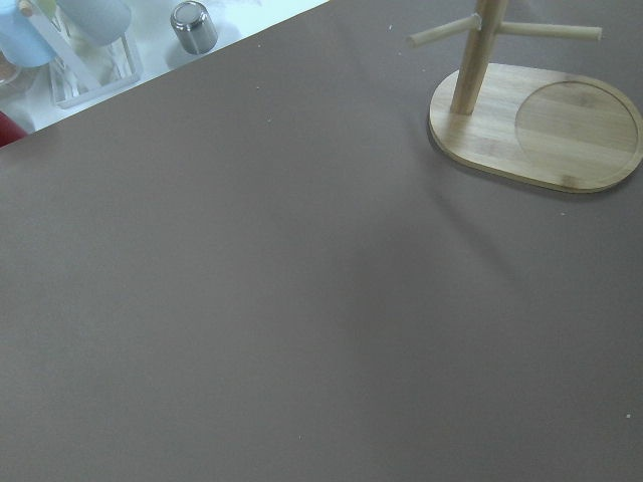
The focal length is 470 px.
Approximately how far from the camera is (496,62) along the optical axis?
0.53m

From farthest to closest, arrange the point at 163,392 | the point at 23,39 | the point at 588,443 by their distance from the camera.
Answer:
1. the point at 23,39
2. the point at 163,392
3. the point at 588,443

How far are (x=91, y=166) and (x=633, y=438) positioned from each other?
606mm

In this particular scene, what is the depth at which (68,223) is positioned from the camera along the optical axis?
51.9 cm

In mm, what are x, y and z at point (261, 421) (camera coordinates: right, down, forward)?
(-55, 162, 426)

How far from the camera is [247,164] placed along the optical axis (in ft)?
1.71

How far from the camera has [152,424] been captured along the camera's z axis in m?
0.44

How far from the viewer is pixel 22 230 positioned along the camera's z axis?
52.3 centimetres

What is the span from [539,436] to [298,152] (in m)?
0.36

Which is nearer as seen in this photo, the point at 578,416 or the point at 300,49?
the point at 578,416

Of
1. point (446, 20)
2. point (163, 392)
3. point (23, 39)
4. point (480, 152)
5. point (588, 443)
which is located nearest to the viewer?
point (588, 443)

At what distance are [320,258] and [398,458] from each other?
0.20 meters

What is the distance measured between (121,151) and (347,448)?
409 millimetres

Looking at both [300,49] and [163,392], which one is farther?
[300,49]

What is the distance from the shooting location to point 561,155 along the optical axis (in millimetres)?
476

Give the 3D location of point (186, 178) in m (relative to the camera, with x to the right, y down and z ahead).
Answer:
(-0.152, -0.073, 0.523)

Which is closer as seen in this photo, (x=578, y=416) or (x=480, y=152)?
(x=578, y=416)

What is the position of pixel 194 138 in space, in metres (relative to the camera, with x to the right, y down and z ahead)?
(-0.147, -0.122, 0.540)

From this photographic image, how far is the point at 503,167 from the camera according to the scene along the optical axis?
0.48 m

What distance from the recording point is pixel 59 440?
440 millimetres

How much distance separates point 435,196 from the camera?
483mm

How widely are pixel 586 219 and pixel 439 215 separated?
14.1 centimetres

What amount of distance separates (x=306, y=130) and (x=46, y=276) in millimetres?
324
